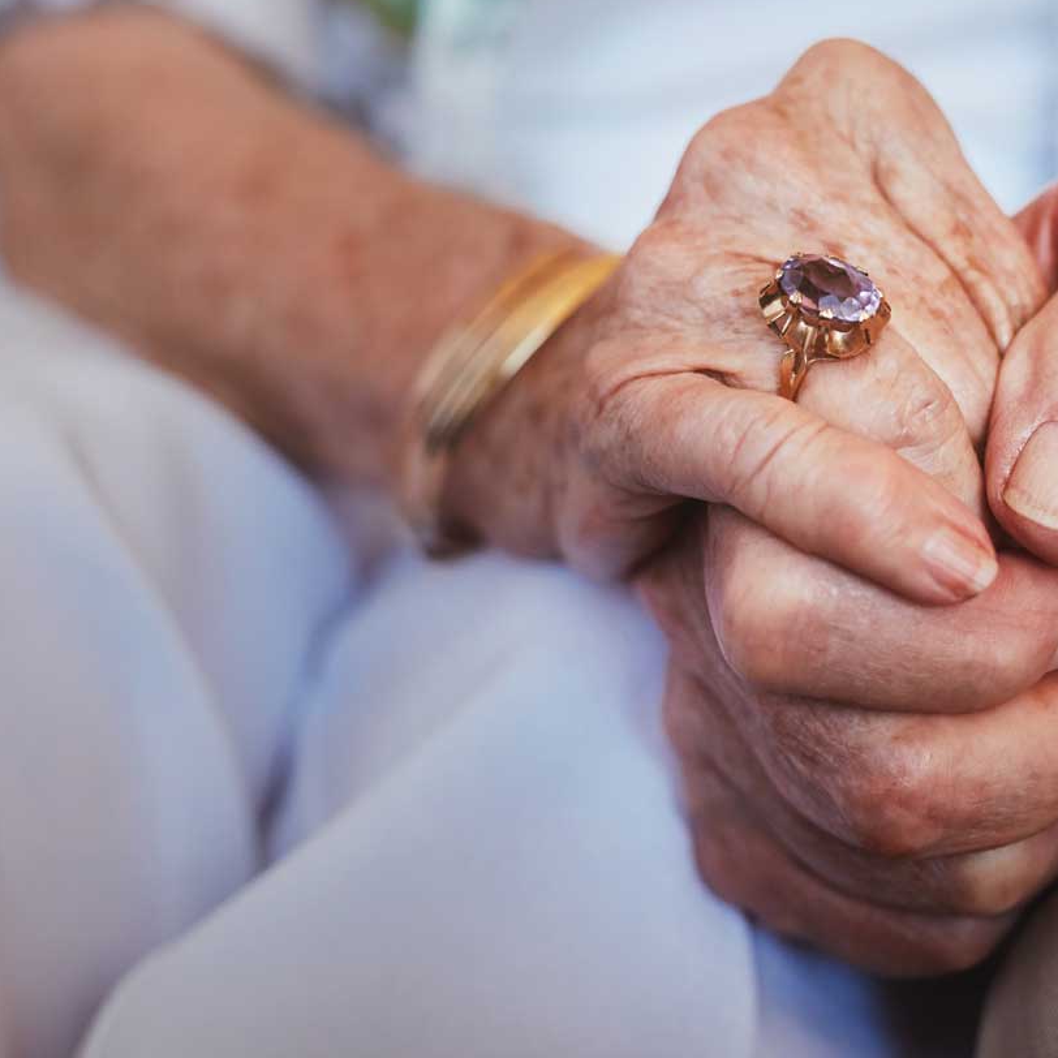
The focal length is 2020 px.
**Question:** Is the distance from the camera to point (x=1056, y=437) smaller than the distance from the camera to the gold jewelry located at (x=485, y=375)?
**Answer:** yes

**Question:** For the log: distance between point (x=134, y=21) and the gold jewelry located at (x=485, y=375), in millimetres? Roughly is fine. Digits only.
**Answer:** 191

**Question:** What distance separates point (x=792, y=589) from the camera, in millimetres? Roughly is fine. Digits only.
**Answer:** 295

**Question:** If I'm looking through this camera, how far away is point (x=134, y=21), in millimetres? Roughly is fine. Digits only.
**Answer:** 514

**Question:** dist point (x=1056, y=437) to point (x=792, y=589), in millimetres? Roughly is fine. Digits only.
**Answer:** 48

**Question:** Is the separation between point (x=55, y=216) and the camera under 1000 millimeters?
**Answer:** yes

